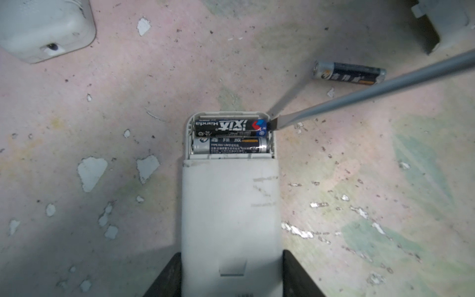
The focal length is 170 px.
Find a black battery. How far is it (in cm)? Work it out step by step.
Pixel: (208, 128)
Endpoints: (194, 128), (267, 127)
Size in pixels = sqrt((267 - 194)^2 + (128 - 127)^2) = 73 px
Physical size ≈ 4.2 cm
Depth = focal length * physical size / size in pixels = 170 * 4.2 / 73 = 9.8 cm
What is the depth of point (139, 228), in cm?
10.2
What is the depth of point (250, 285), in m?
0.083
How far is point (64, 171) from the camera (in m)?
0.106
